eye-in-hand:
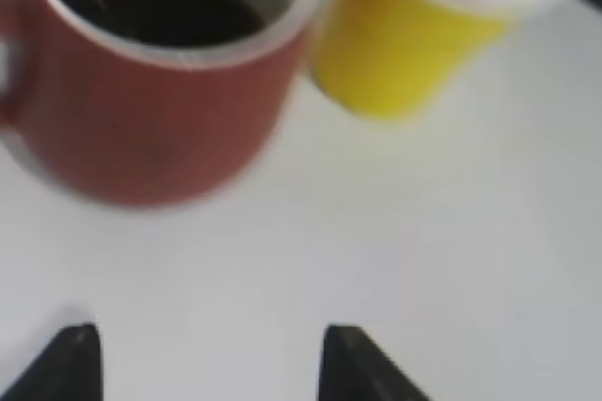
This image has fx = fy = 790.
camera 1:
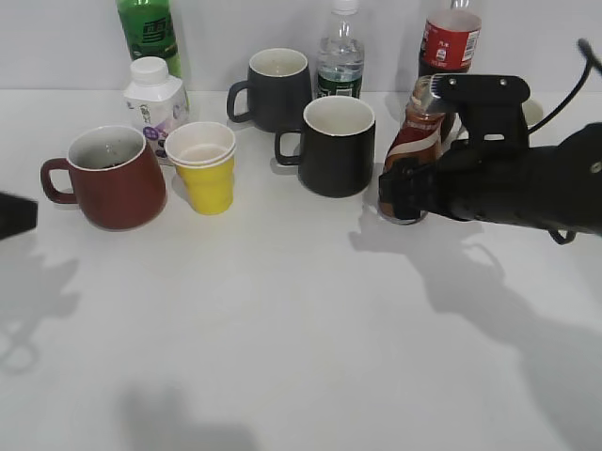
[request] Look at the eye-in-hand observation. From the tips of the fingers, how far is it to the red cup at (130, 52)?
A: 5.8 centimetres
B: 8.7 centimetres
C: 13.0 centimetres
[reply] B
